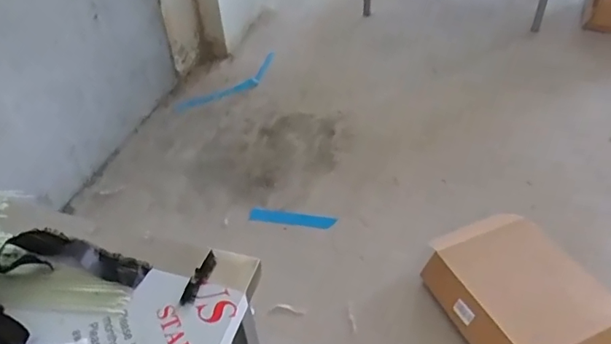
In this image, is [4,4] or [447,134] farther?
[447,134]

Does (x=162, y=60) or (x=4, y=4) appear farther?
(x=162, y=60)

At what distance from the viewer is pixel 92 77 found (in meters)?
1.444

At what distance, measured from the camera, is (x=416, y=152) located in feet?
4.897

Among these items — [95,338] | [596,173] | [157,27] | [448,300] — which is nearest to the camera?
[95,338]

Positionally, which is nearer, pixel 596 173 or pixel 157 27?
pixel 596 173

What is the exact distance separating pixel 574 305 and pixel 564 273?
7.4cm

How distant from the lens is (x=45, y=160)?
134.0 cm

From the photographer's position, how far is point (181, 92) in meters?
1.823

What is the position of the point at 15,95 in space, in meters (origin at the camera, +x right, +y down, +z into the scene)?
(-0.721, -0.191, 1.255)

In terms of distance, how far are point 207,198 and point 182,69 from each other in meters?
0.701

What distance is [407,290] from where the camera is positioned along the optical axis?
3.698 feet

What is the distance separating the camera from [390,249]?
1260 mm

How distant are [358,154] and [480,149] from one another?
355mm

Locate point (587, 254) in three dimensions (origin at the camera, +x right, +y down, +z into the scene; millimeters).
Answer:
(683, 201, 1222)

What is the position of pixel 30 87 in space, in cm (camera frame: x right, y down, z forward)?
(-70.4, -21.7, 129.0)

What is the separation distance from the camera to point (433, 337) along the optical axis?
106.9 cm

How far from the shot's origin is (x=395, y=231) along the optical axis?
1294 mm

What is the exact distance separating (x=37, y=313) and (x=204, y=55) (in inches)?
54.83

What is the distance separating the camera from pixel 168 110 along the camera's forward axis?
1.709 m

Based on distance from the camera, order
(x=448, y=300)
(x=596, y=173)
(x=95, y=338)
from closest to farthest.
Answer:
(x=95, y=338), (x=448, y=300), (x=596, y=173)

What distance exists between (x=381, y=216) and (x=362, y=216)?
0.166ft

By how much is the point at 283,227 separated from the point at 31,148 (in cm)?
68.2
